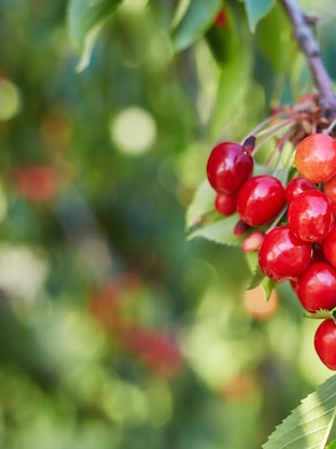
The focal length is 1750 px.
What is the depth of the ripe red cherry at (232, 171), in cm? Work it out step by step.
Edge pixels: (229, 141), (229, 194)
Physical span ≈ 2.4 cm
Span in pixels = 194 − 141 = 53 px
Distance from the camera = focal length × physical span ÷ span in pixels = 1750 × 2.4 ÷ 53 = 79.2 cm
